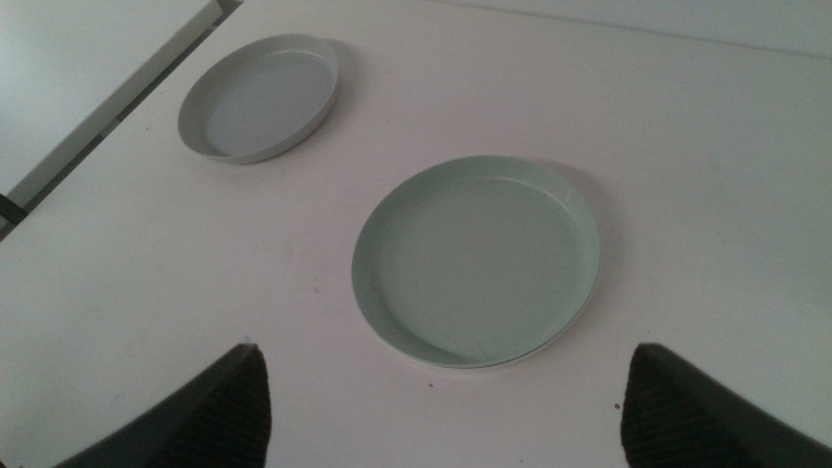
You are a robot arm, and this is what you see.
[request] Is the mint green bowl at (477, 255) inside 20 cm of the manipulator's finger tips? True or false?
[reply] false
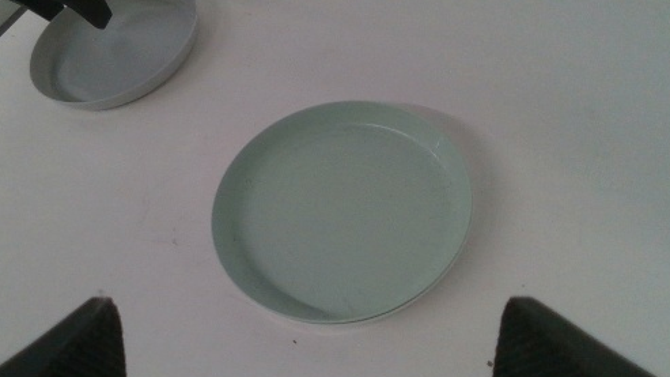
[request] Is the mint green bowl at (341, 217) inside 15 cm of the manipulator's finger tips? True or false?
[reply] false
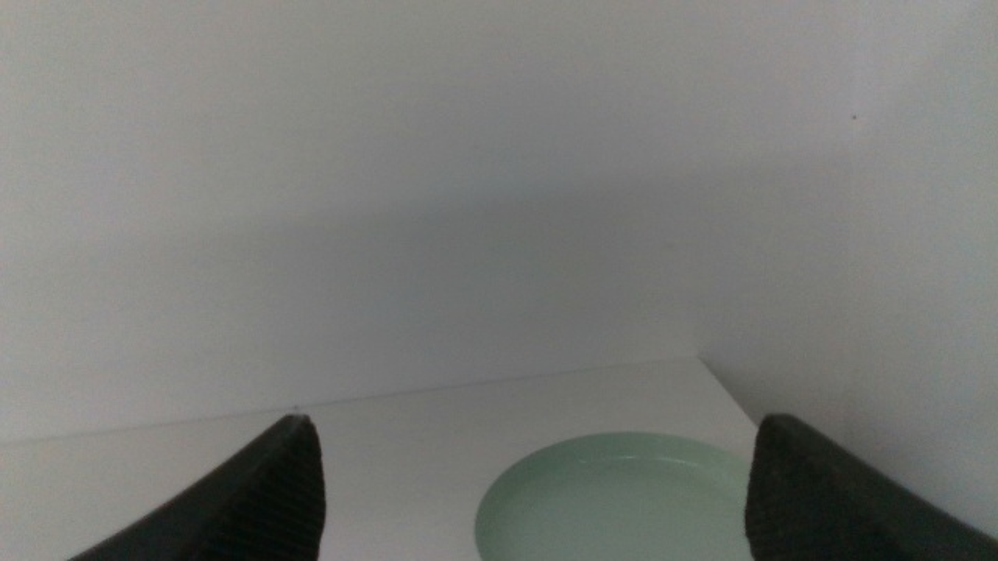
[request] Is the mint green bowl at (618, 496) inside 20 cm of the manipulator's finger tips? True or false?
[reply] false
